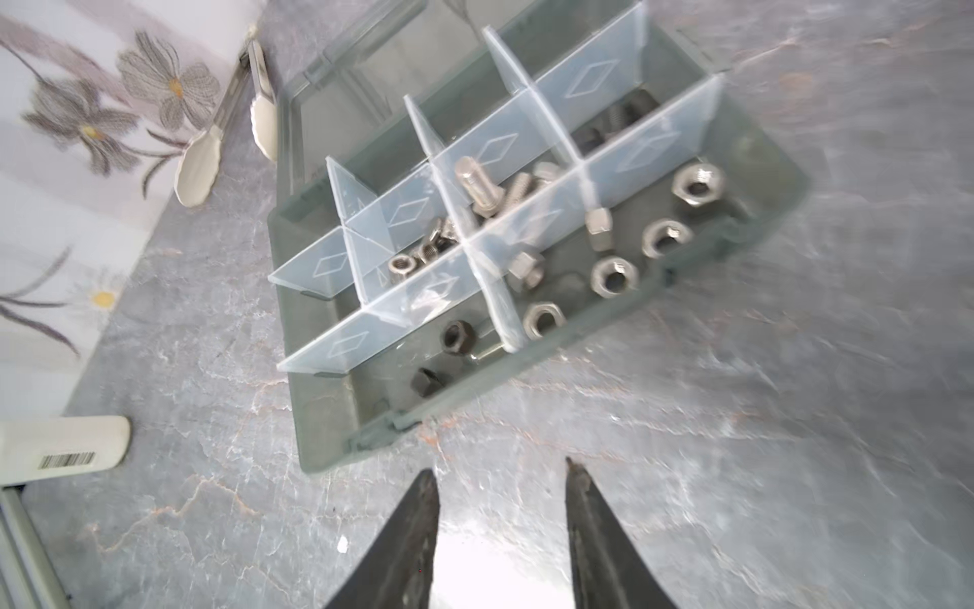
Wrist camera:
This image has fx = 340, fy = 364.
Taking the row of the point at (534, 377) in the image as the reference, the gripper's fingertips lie below it.
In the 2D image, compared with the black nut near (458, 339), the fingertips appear lower.
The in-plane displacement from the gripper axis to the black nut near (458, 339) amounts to 2.5 cm left and 4.3 cm down.
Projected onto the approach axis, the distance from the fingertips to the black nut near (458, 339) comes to 13.3 cm.
